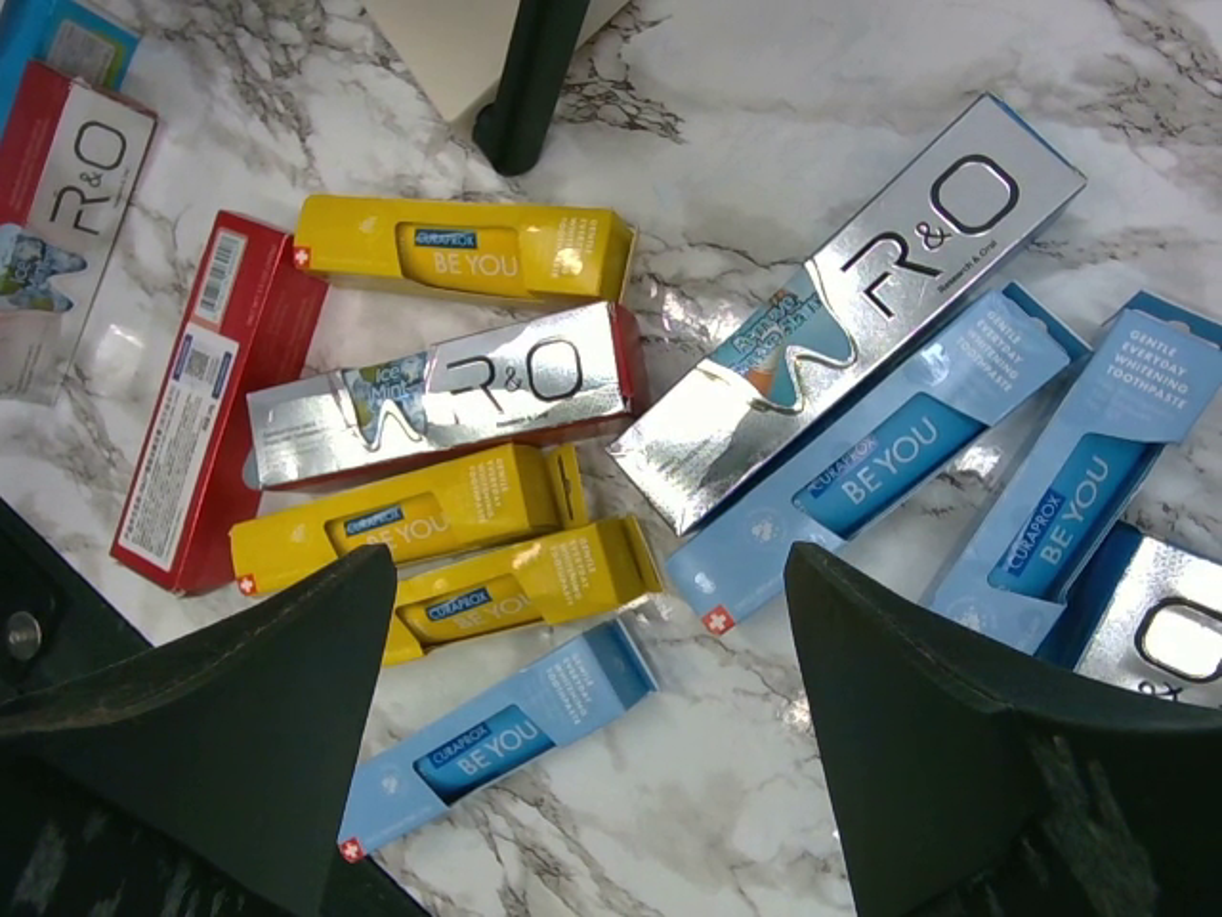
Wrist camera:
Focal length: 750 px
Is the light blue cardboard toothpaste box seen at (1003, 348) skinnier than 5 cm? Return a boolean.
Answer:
true
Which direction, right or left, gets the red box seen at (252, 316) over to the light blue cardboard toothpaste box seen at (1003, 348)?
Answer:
right
